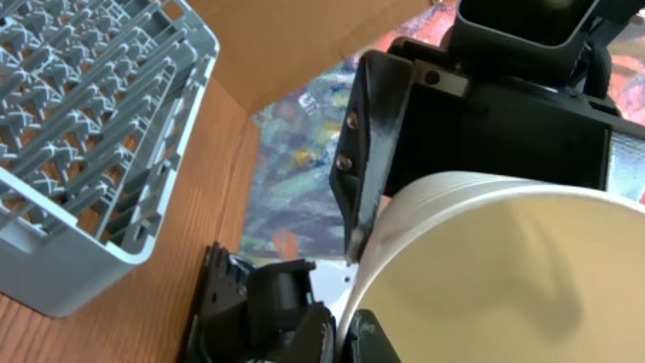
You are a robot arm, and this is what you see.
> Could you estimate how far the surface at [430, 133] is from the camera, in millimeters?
Approximately 195 mm.
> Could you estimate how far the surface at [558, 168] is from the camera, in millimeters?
Approximately 179 mm.
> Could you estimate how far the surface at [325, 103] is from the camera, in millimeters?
Approximately 953 mm.
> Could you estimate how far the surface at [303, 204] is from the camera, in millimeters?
Approximately 1114 mm.
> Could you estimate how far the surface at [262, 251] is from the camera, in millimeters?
Approximately 1198 mm.
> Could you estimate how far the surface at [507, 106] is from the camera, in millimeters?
Approximately 178 mm.
